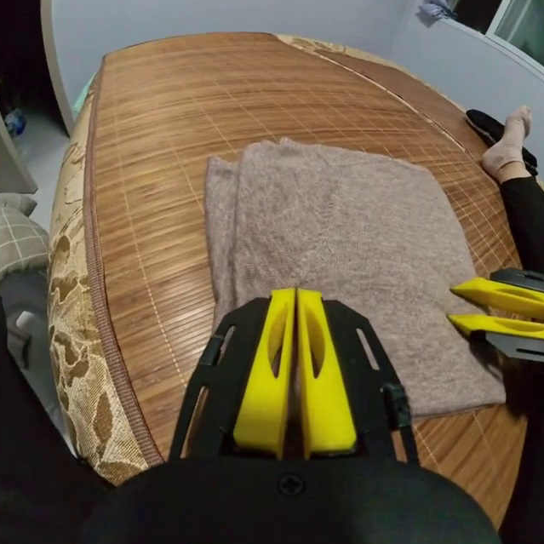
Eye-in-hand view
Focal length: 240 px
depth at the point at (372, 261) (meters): 0.213
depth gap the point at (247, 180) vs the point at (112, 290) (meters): 0.065
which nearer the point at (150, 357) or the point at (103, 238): point at (150, 357)
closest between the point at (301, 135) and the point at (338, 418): point at (338, 418)
